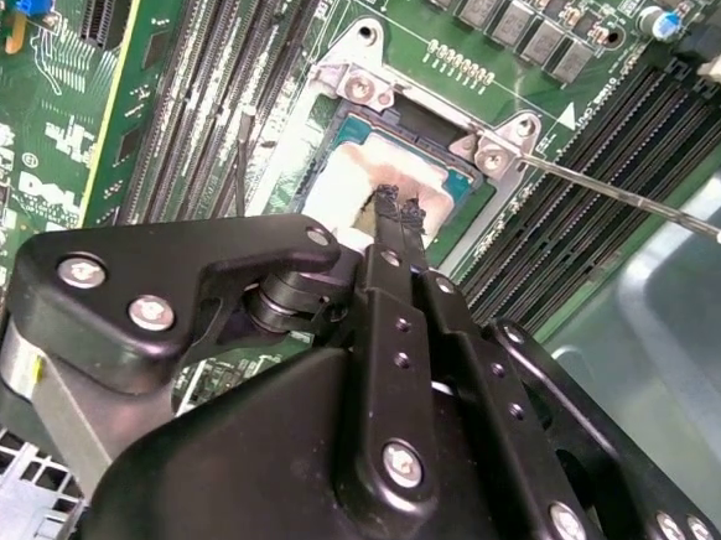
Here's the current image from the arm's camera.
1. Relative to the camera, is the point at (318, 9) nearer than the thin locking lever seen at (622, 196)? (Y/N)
N
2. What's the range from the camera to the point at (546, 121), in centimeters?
15.1
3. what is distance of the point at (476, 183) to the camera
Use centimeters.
15.8
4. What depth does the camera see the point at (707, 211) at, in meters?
0.163
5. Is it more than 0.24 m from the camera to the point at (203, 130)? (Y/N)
N
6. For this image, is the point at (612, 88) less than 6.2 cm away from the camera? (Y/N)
N
